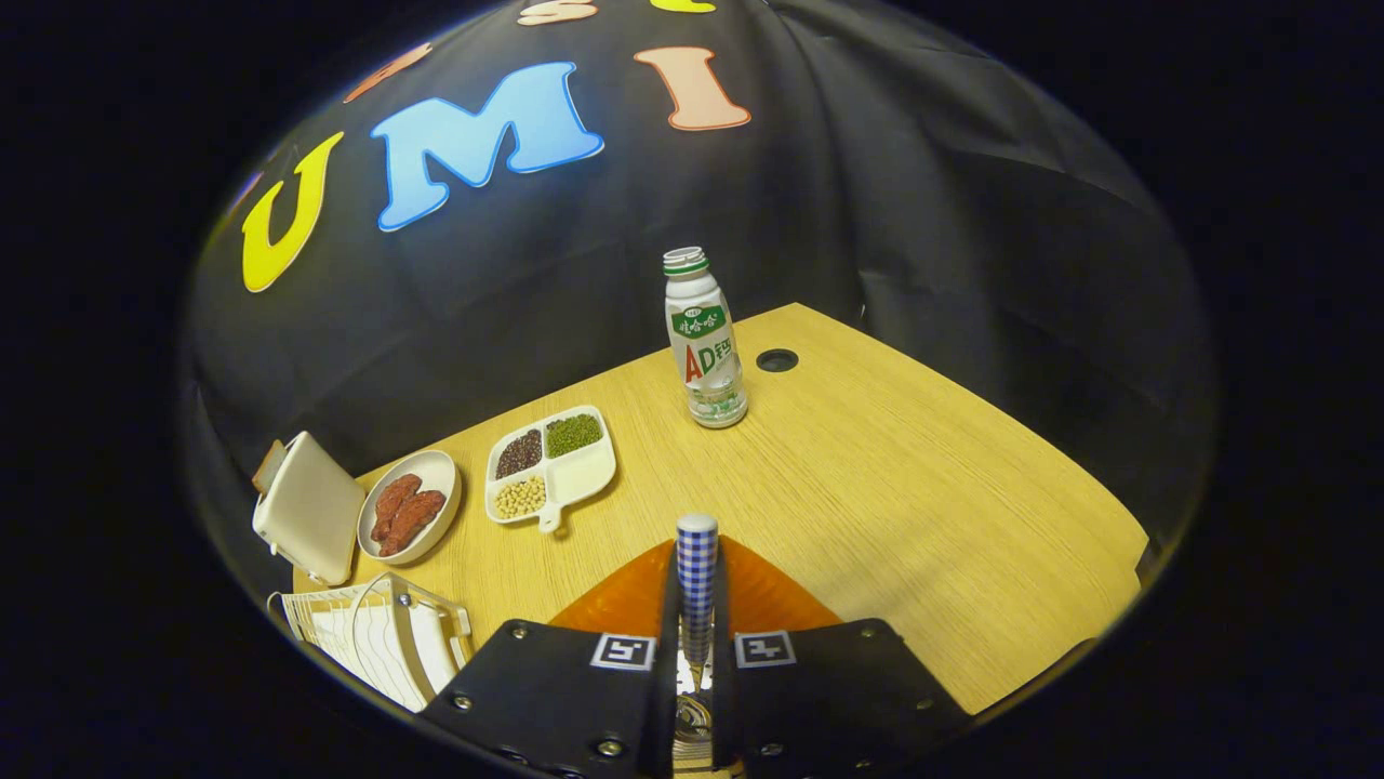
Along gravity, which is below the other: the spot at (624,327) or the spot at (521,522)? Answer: the spot at (521,522)
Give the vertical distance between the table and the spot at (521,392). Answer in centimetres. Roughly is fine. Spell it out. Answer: two centimetres
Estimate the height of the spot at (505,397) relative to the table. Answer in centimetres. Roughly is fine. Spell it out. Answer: two centimetres
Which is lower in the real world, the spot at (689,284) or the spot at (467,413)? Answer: the spot at (467,413)
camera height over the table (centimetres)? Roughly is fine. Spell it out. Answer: twenty-four centimetres
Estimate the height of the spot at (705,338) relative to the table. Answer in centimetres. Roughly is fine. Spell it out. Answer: twelve centimetres
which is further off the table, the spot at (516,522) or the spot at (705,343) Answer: the spot at (705,343)
